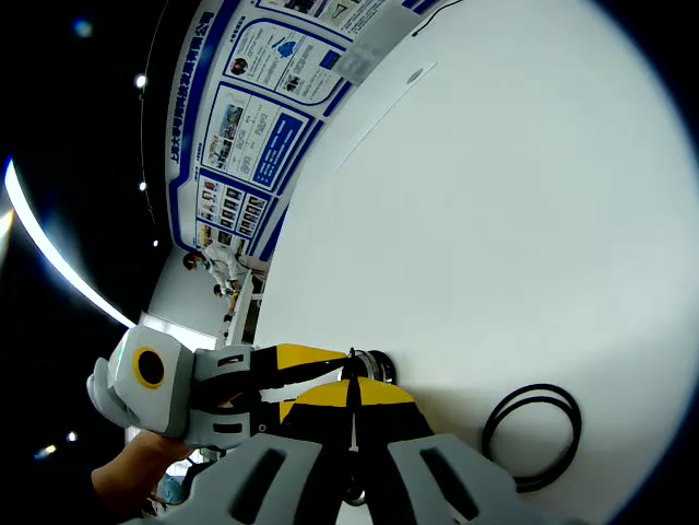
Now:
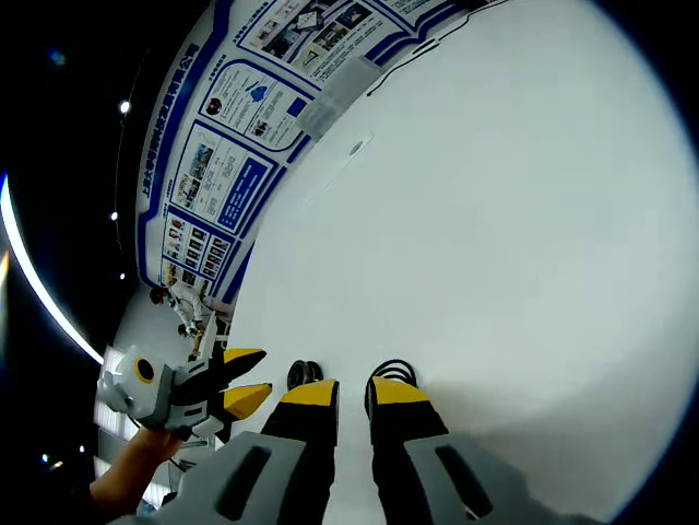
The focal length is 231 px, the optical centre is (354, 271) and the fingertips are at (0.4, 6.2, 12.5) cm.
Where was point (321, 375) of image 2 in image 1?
[392, 368]
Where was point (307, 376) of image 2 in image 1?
[374, 369]
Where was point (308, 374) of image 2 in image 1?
[374, 366]
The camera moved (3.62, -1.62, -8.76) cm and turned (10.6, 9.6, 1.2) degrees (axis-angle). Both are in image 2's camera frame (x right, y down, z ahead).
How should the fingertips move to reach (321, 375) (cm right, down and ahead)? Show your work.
In image 1: (392, 368)
Lens distortion: small
With the camera's turn undone = (392, 368) rotated by (-10.6, -9.6, -1.2) degrees = (357, 421)
Shift in y = 421 − 375 = 46 px
Pixels from centre = 421 − 271 = 150 px
Depth = (focal length × move down − pixels from centre × move ahead) / shift = (231 × (-1.62) − 150 × (-8.76)) / 46 = (-374.22 − (-1314)) / 46 = 939.78 / 46 = 20.4 cm
Right of the camera ≈ -3.1 cm
Down from the camera ≈ 9.9 cm
Offset = (right, down, depth) − fingertips = (-3.1, 9.9, 20.4) − (0.4, 6.2, 12.5) = (-3.5, 3.7, 7.9) cm
Would closing now pinch that exact spot? no
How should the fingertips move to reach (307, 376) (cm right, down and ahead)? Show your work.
In image 1: (374, 369)
Lens distortion: small
With the camera's turn undone = (374, 369) rotated by (-10.6, -9.6, -1.2) degrees = (338, 424)
Shift in y = 424 − 376 = 48 px
Pixels from centre = 424 − 271 = 153 px
Depth = (focal length × move down − pixels from centre × move ahead) / shift = (231 × (-1.62) − 153 × (-8.76)) / 48 = (-374.22 − (-1340.28)) / 48 = 966.06 / 48 = 20.1 cm
Right of the camera ≈ -4.4 cm
Down from the camera ≈ 10.0 cm
Offset = (right, down, depth) − fingertips = (-4.4, 10.0, 20.1) − (0.4, 6.2, 12.5) = (-4.8, 3.8, 7.6) cm
Would closing now pinch that exact spot? no
